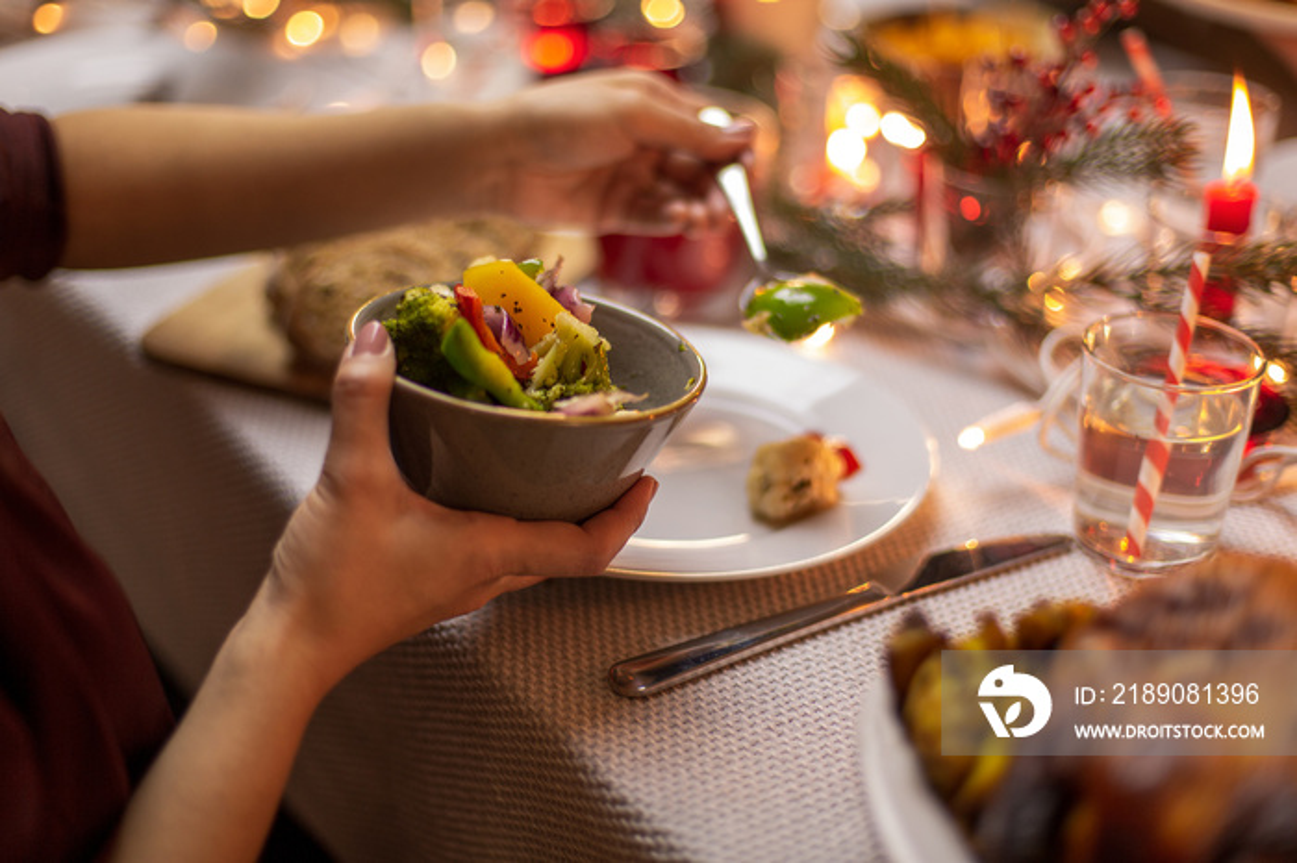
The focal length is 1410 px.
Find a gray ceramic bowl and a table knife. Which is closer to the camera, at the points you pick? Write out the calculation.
Gray ceramic bowl: pixel (545, 439), depth ≈ 52.7 cm
Table knife: pixel (823, 615), depth ≈ 61.2 cm
Comparison: 52.7 < 61.2
Closer: gray ceramic bowl
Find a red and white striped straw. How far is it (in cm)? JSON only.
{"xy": [1168, 410], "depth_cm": 60.0}
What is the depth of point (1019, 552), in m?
0.650
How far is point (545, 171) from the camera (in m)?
0.836
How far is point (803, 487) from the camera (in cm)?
65.1
